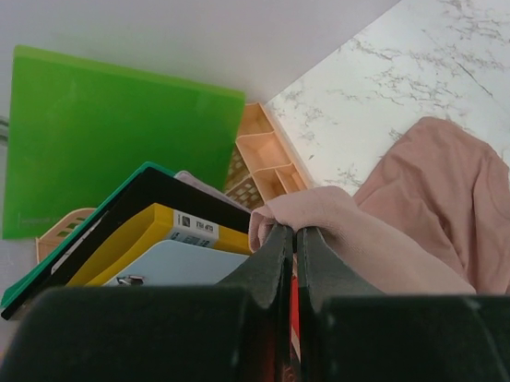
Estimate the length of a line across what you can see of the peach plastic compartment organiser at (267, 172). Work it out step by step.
True size ~ 12.1 cm
Edge pixels: (227, 175), (286, 141)
Size in the image = sqrt((286 - 227)**2 + (175 - 141)**2) = 68 px
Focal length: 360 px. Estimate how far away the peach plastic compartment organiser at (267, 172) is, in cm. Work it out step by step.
Distance from the camera = focal length * true size / size in the image = 360 * 12.1 / 68 = 64.1 cm
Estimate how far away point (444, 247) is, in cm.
51.4
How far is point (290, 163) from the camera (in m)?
0.634
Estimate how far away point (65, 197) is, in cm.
49.5
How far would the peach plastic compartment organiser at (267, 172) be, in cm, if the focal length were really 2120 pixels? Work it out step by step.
Distance from the camera = focal length * true size / size in the image = 2120 * 12.1 / 68 = 377.2 cm
